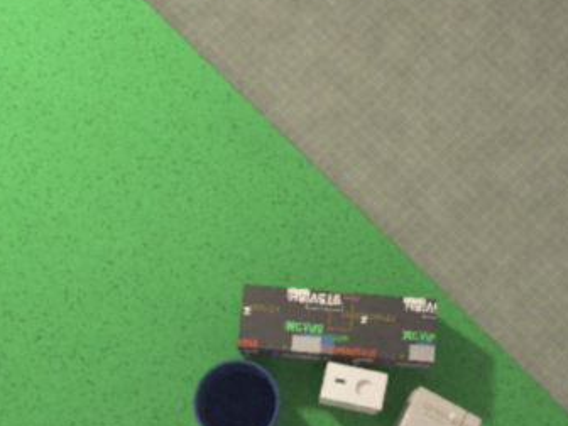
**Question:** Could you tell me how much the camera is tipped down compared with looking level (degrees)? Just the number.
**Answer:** 73

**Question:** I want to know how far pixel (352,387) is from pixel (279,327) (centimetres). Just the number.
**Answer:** 9.8

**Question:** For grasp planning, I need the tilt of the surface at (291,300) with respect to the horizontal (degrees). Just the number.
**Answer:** 0

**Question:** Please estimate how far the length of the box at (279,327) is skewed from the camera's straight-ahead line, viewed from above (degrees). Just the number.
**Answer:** 84

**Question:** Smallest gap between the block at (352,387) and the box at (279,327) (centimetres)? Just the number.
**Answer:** 1.0

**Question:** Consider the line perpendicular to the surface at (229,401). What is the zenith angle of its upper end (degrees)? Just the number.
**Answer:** 0

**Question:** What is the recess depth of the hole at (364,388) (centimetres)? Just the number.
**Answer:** 0.4

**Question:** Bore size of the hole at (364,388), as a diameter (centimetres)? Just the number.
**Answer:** 1.8

